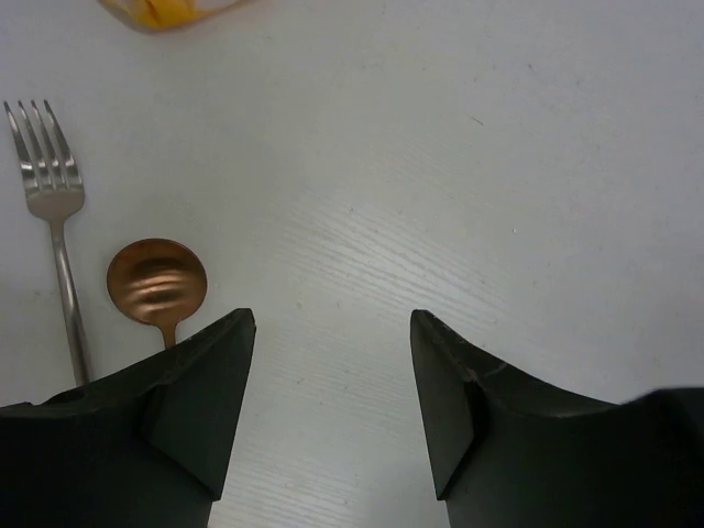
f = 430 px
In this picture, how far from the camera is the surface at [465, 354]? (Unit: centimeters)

9.9 cm.

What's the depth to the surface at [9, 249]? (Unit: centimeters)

21.8 cm.

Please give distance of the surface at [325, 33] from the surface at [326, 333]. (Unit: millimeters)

189 mm.

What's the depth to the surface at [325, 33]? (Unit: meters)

0.270 m.

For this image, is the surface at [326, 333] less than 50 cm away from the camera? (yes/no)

Yes.

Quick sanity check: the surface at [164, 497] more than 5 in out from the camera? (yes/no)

No.

